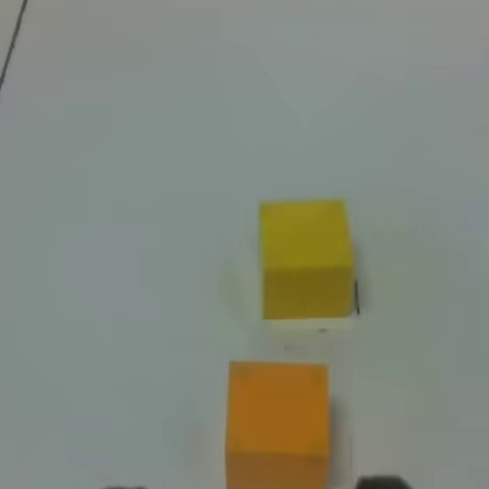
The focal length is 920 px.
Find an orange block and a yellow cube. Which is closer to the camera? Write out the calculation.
Orange block: at (277, 443), depth: about 35.6 cm
Yellow cube: at (307, 249), depth: about 41.1 cm
Depths: 35.6 < 41.1
Closer: orange block
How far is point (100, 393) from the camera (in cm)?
41.1
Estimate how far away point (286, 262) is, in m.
0.408
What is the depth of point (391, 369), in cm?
41.7
